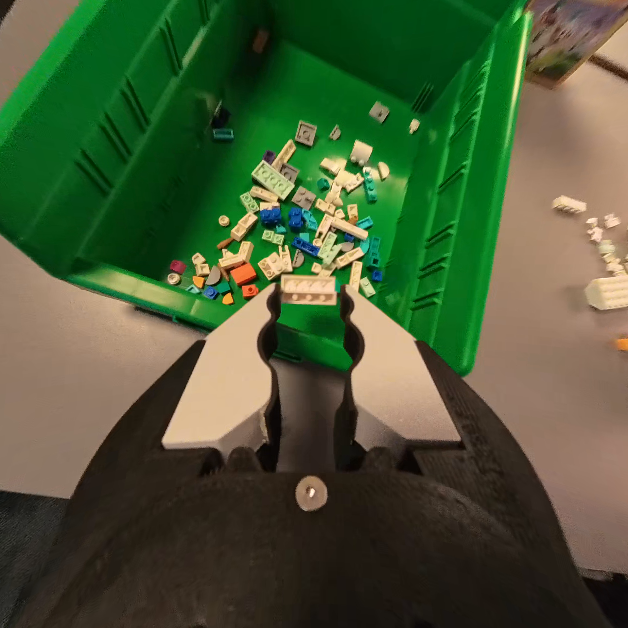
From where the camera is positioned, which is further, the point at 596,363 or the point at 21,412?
the point at 596,363

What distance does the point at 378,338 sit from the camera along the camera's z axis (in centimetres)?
9.6

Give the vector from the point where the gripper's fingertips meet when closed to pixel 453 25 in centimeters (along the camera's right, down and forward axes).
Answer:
(11.0, -21.4, 5.7)

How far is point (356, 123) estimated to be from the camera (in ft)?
0.829

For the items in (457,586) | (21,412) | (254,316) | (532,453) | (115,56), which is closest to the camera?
(457,586)

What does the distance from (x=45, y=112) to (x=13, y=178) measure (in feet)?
0.100

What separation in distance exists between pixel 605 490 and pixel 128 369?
41.8cm

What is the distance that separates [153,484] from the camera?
0.180ft

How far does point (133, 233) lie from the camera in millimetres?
176

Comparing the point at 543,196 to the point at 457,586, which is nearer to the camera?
the point at 457,586

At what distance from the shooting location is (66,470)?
16.5 centimetres

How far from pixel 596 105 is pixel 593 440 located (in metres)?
0.408

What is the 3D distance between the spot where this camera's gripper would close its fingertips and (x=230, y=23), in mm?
225

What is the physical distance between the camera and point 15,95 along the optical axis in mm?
100

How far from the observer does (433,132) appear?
23.9cm

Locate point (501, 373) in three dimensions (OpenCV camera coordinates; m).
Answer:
(0.172, 0.054, 0.242)

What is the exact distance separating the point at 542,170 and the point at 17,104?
0.429 metres

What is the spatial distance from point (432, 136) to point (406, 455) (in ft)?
0.900

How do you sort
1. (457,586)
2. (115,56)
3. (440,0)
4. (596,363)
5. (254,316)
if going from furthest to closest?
(596,363), (440,0), (115,56), (254,316), (457,586)

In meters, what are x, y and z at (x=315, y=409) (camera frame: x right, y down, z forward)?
(0.001, 0.074, 0.203)

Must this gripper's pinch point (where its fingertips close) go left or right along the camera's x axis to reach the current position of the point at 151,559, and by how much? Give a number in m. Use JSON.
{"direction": "left", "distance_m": 0.026}

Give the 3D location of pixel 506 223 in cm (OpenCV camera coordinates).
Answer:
(20.0, -9.4, 27.4)

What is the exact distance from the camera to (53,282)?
0.180m

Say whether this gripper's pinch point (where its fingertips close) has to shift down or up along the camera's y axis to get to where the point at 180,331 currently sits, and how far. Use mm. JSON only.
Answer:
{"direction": "down", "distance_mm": 28}

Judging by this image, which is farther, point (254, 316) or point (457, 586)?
point (254, 316)

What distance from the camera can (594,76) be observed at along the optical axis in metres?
0.347

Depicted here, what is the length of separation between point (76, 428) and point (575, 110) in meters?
0.599
